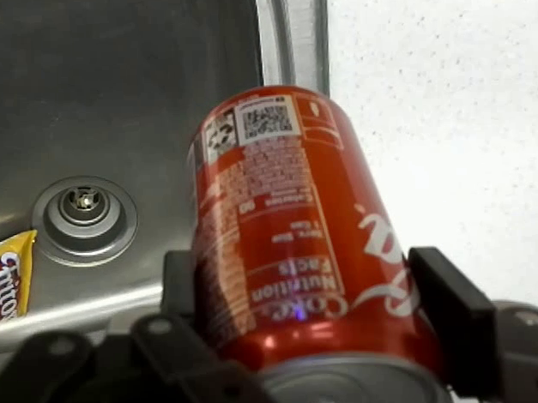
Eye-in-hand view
Q1. hey, quick one: which side does the drain located at <84, 208> need to scoot toward to be centred horizontally in the picture?
A) left
B) right
A1. B

Q2. Relative to the can located at <309, 314>, tell me if the drain located at <84, 208> is right or left in the image.
A) right
B) left
A2. B

Q3. Assuming the drain located at <84, 208> stays put, should the can located at <309, 314> be carried down or up in the picture to reach it?
A) up
B) down
A3. A

